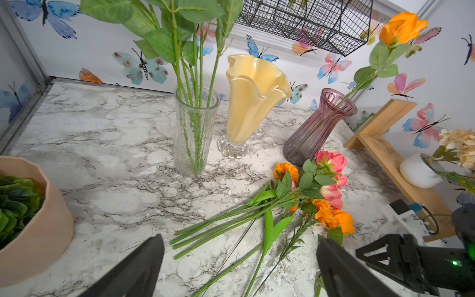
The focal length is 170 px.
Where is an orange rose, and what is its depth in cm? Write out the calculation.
Location: (403, 27)
Edges: (391, 19), (412, 38)
Size in pixels = sqrt((412 - 391)**2 + (38 - 19)**2) = 28 px
True size ~ 5.9 cm
Depth = focal length * true size / size in pixels = 170 * 5.9 / 28 = 35.8 cm
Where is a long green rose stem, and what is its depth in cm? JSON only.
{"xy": [258, 248], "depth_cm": 35.1}
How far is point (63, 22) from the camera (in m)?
0.405
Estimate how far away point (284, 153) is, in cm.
56.1
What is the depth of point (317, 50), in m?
0.629
